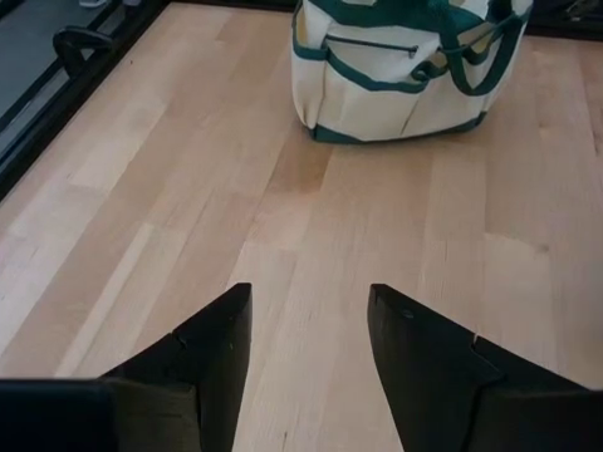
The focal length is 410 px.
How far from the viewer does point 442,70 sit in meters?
0.320

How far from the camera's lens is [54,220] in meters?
0.349

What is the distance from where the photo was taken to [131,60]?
490 mm

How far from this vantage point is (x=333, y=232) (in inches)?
13.47

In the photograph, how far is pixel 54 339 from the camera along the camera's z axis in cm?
28.6

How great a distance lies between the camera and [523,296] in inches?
12.17

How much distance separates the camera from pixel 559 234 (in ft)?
1.121

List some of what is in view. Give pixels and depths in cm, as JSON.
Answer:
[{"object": "bag", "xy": [393, 63], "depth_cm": 31.9}]

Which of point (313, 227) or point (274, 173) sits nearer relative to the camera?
point (313, 227)

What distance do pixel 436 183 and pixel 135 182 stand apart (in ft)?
0.910

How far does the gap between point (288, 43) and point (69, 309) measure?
39.2 cm

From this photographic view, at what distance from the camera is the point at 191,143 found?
1.328 feet

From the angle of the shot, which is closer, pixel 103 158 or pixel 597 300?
pixel 597 300

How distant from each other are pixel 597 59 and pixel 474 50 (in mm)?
265

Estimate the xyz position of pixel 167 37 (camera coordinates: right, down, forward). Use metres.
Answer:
(-0.176, -0.248, 0.521)

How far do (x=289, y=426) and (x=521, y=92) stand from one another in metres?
0.406

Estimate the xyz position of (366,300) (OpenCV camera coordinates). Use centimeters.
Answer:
(4.7, 5.6, 30.7)

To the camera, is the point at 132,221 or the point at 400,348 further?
the point at 132,221
